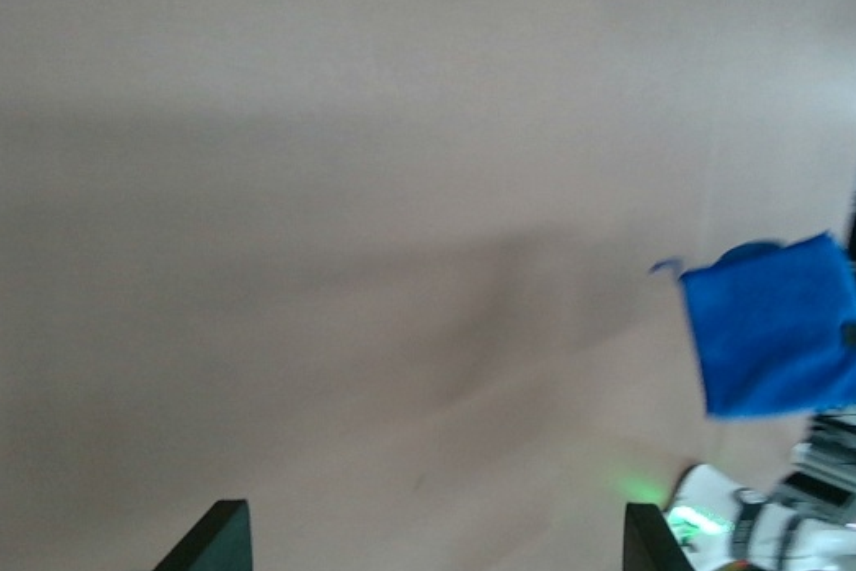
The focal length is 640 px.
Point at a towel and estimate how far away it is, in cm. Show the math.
Position in the image: (771, 306)
Edge pixels: (762, 243), (791, 411)
Size in pixels = √((791 - 762)² + (411 - 243)²) = 170 px
Physical size ≈ 13.9 cm
Depth = focal length × physical size / size in pixels = 640 × 13.9 / 170 = 52.3 cm
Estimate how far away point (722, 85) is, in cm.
96.6
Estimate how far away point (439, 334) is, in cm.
66.0
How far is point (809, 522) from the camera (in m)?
1.10
